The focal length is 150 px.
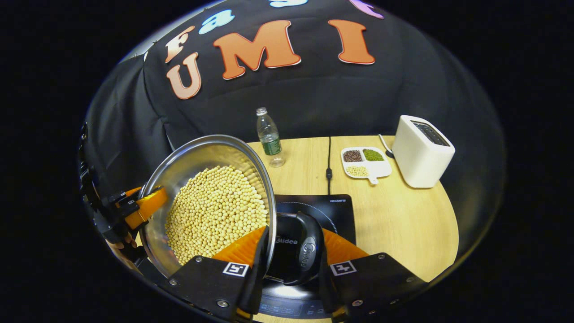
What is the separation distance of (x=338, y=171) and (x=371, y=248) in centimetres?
28.2

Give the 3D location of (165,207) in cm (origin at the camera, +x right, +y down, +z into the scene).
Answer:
(-23.1, 7.0, 20.3)

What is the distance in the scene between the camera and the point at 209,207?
19.8 centimetres

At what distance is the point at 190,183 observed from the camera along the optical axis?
0.23 metres

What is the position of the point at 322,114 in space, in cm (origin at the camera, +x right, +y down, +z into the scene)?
(15.7, -30.6, 58.6)

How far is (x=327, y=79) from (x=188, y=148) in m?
0.55

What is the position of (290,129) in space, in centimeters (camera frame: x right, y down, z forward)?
(2.0, -25.2, 68.0)

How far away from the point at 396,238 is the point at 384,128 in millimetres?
568

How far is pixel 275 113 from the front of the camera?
0.62 m

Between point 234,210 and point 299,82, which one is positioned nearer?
point 234,210

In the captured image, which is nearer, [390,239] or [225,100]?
[390,239]

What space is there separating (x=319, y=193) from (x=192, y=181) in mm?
307

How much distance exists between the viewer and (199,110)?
64.2 cm

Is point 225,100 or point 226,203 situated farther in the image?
point 225,100

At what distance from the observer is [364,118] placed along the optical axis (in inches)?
21.72

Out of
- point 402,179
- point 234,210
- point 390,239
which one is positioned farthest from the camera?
point 402,179

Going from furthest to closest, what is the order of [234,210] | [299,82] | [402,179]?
[299,82], [402,179], [234,210]

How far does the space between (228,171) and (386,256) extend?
9.07 inches

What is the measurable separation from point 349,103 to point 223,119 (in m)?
0.62

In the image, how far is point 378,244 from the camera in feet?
0.83

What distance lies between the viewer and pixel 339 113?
56.3 cm

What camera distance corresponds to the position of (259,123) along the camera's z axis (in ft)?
1.28

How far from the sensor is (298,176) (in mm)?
456
